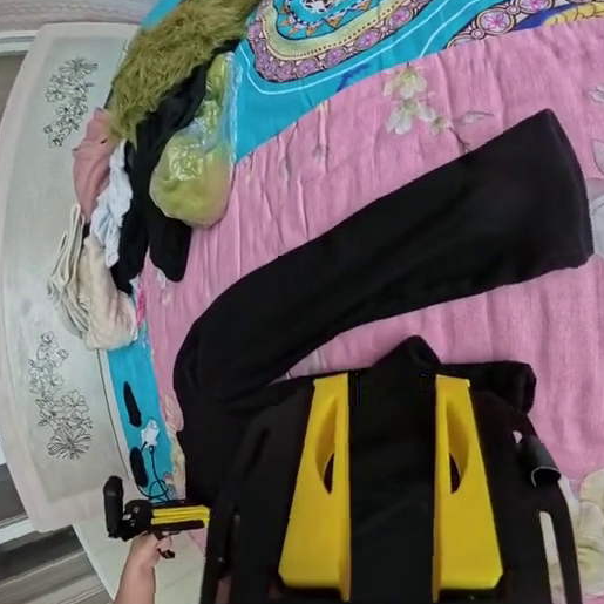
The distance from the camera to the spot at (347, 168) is 11 inches.
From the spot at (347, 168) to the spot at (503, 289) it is 7 inches.
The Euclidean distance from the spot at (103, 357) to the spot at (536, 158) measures 48 inches.
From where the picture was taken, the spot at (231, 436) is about 17 inches away.
